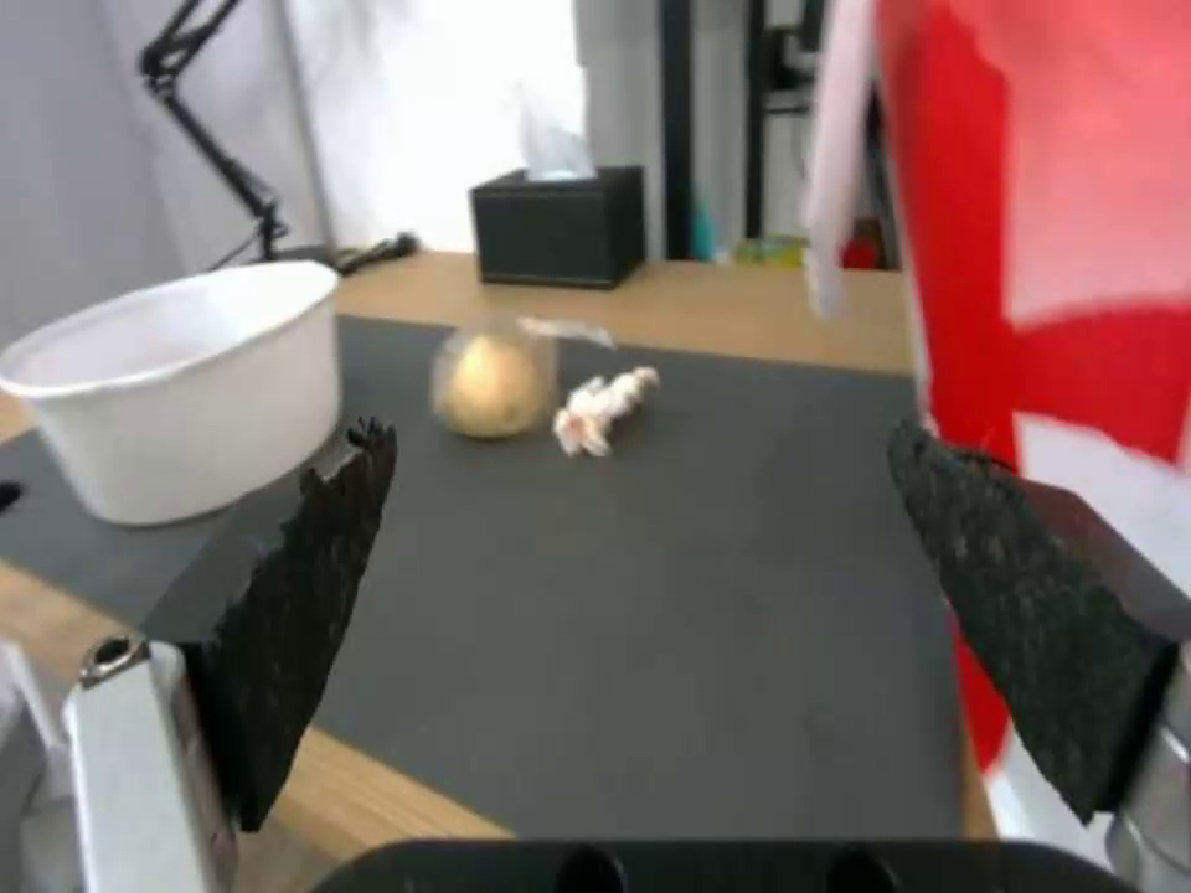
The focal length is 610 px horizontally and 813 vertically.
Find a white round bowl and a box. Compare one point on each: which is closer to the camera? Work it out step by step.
White round bowl: at (184, 392), depth ≈ 38.3 cm
Box: at (560, 231), depth ≈ 73.0 cm
Comparison: 38.3 < 73.0
Closer: white round bowl
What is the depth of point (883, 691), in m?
0.272
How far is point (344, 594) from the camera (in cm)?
10.2
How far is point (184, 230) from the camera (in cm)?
118.8
